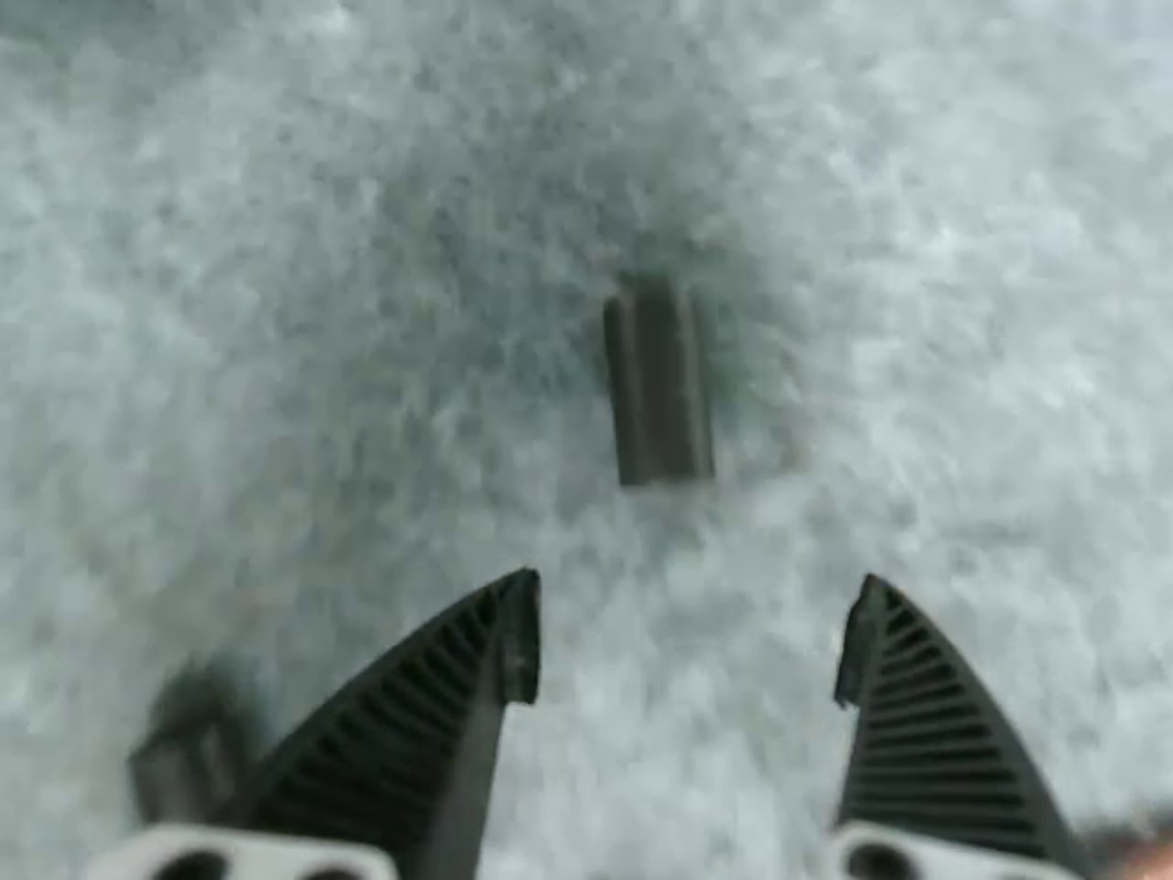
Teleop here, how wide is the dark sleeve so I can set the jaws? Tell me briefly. It's about 0.7 inches across.
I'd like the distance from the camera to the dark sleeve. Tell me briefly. That's 5.8 inches.
